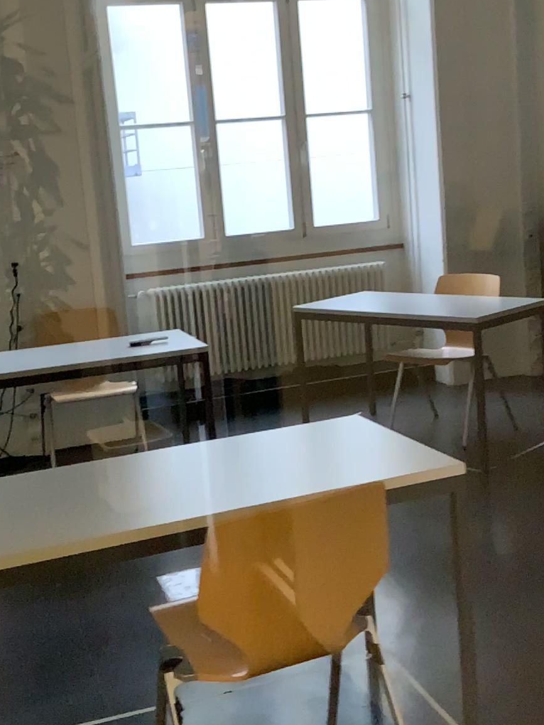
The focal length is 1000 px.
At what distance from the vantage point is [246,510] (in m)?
1.99

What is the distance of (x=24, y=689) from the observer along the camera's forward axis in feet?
9.71

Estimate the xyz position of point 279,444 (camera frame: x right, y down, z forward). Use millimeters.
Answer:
(20, 218, 2690)

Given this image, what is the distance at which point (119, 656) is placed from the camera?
10.2 ft

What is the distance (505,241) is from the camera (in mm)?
1761

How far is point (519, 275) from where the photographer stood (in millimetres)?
1740

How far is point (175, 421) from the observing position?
15.7 feet

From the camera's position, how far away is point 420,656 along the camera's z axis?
2.35 metres

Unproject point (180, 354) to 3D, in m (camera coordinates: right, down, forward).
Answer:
(-0.40, -0.03, 4.44)

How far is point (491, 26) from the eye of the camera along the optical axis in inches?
65.4

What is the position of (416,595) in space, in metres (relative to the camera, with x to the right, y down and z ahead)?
(0.33, 0.53, 2.31)

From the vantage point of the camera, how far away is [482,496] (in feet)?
6.59

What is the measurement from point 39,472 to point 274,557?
0.83 m

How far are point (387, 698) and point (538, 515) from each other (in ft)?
3.43
